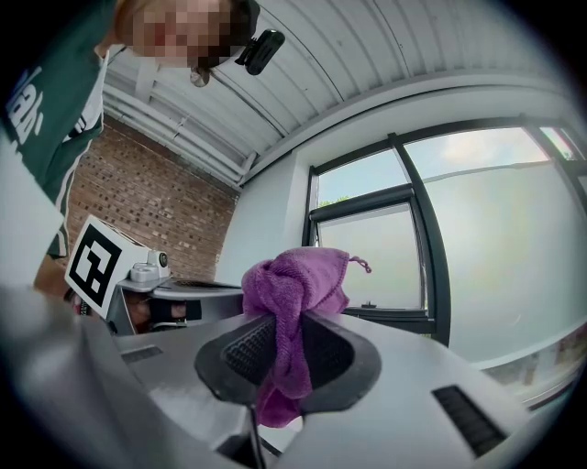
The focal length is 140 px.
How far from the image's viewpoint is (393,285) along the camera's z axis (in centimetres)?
77.9

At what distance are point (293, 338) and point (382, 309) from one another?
2.730 ft

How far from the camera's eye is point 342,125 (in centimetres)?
99.4

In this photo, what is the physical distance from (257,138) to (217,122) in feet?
1.652

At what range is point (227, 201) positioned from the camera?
173.2 cm

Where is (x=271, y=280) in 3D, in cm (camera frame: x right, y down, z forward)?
(-1.6, 3.2, 10.0)

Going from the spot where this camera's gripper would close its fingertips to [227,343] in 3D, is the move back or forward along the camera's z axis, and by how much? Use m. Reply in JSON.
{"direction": "back", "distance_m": 0.053}

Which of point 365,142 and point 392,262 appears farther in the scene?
point 365,142

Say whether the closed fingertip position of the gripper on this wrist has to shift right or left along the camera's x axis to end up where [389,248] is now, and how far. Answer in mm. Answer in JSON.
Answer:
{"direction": "right", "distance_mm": 680}

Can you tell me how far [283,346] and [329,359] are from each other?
0.138 ft

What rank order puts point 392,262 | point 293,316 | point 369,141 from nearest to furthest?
point 293,316, point 392,262, point 369,141

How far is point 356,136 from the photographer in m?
1.042

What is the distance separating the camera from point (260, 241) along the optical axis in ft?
3.693

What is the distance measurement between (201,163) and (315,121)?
4.470 ft

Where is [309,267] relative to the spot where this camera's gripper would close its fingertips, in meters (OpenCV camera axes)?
(0.021, -0.030, 0.002)

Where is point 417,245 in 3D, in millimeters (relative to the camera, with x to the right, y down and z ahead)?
(815, 43, 720)

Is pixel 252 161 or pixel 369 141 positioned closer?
pixel 369 141

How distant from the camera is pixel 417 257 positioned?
0.715 metres

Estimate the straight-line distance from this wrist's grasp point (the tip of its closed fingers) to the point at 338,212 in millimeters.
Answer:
1014

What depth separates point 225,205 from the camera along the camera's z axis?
1.710 meters

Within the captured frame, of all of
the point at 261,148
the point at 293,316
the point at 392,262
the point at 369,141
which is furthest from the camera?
the point at 261,148

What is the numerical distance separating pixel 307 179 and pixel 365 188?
0.583 meters

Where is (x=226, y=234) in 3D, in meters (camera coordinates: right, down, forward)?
(-0.852, -0.057, 1.678)

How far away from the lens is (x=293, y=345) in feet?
0.309

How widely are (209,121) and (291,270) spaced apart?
1.962 metres

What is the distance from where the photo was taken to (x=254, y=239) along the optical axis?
1.189 meters

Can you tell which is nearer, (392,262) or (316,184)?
(392,262)
